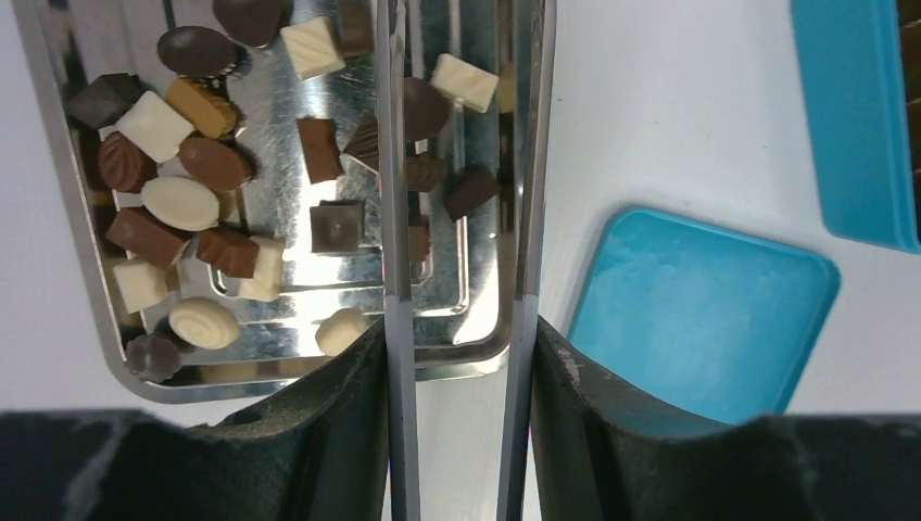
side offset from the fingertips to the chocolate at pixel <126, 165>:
17.7 cm left.
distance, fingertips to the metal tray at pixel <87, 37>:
25.3 cm.
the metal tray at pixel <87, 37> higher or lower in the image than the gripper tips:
Higher.
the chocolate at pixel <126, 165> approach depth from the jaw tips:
11.6 cm.
